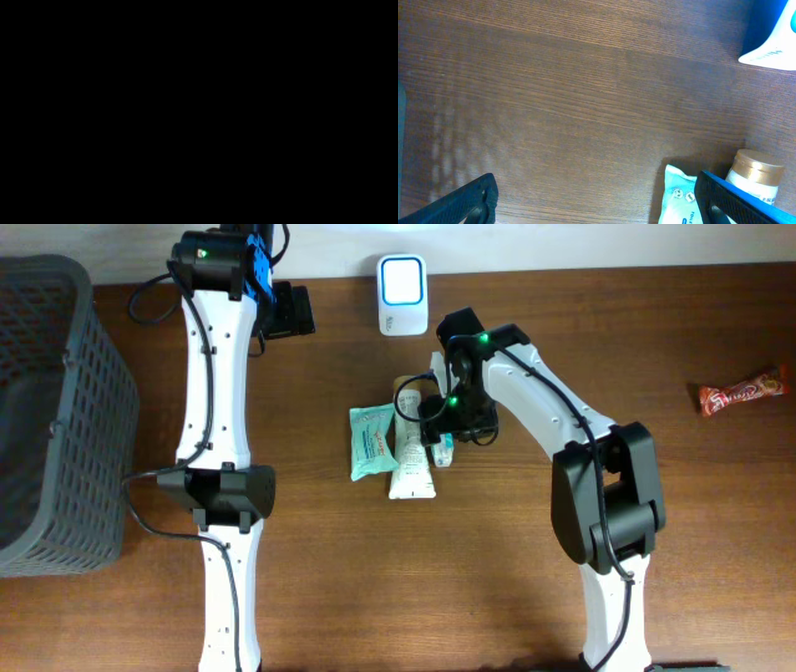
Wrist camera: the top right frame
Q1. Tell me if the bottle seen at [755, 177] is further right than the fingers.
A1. yep

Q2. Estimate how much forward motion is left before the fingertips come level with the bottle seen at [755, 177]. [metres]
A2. 0.113

